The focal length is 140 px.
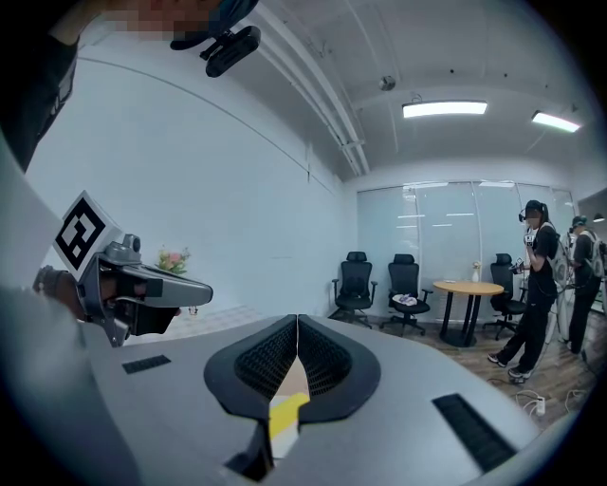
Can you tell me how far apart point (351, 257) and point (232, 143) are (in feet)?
7.393

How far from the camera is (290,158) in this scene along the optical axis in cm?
142.5

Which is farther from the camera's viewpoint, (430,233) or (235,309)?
(430,233)

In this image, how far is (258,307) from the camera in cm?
104.5

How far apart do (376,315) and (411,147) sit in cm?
312.4

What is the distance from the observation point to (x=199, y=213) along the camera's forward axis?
2.391ft

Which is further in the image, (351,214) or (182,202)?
(351,214)

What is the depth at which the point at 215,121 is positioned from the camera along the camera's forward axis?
2.433 feet

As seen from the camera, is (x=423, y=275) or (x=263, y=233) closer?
(x=263, y=233)

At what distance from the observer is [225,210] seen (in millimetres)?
864

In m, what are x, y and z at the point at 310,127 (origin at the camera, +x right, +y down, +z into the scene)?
(0.153, -1.769, 1.806)

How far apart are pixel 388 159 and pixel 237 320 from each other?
3230 millimetres

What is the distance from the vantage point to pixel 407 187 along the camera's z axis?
2061mm

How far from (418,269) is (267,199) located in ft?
7.709

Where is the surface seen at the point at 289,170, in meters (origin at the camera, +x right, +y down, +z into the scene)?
(-0.115, -0.780, 1.405)

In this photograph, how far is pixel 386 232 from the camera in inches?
88.84

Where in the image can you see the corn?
(284,416)

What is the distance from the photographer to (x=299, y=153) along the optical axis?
5.096ft
